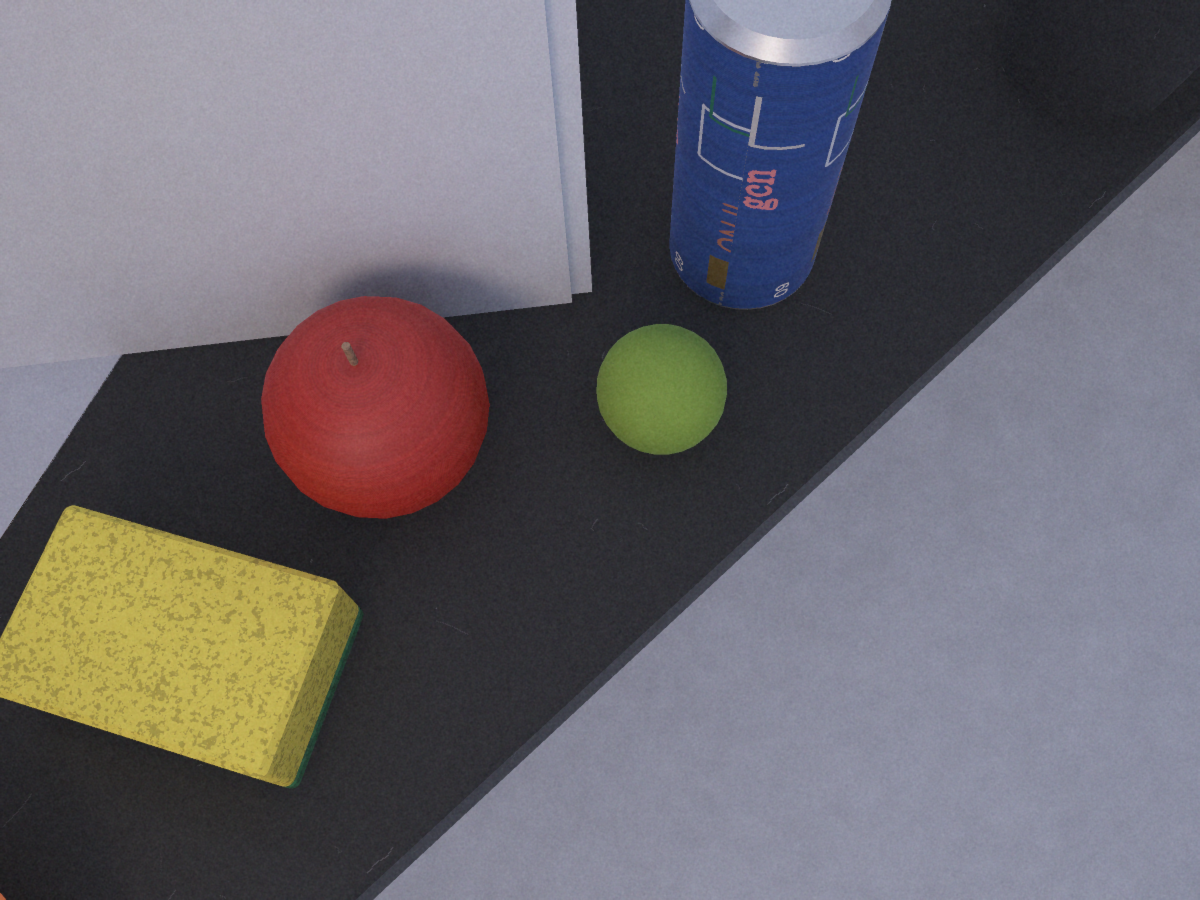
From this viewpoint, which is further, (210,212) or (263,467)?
(263,467)

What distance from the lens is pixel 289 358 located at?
1.076 feet

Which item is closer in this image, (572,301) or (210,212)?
(210,212)

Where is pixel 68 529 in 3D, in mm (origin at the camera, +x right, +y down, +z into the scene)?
(-161, 24, 334)

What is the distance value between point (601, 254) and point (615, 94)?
7.3 cm

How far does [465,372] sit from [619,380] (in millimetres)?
48

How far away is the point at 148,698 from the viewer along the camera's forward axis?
315 mm

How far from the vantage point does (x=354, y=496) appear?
330mm

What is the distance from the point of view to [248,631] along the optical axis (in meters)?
0.322

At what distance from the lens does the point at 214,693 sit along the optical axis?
31.5cm

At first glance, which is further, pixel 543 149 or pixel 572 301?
pixel 572 301

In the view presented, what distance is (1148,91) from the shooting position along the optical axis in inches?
15.77

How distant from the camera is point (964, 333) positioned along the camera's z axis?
0.394 meters

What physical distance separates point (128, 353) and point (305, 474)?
11.4 centimetres

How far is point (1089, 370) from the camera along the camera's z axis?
114.7 cm

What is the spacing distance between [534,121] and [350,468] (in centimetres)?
11.2

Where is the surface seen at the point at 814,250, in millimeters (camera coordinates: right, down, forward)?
(73, -68, 379)

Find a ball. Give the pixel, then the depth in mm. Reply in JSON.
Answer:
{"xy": [661, 389], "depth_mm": 342}
